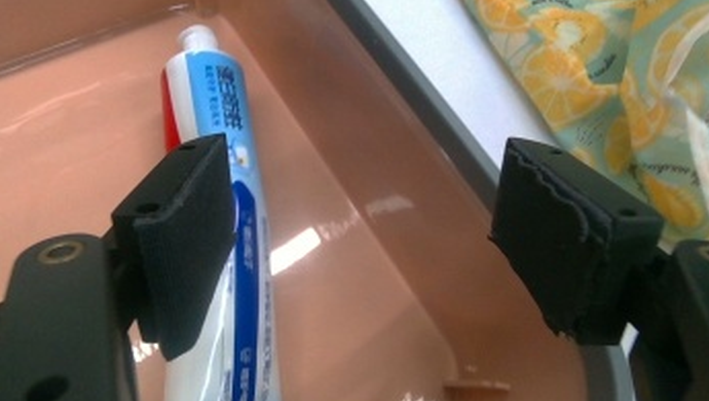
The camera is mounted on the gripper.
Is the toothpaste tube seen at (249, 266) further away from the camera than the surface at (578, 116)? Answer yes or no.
No.
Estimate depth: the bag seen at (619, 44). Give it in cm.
~27.5 cm.
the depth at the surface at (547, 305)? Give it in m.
~0.092 m.
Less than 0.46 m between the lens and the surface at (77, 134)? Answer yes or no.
Yes.
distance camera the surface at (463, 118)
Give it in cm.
~25.1 cm.
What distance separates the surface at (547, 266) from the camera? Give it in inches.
~3.6 in.
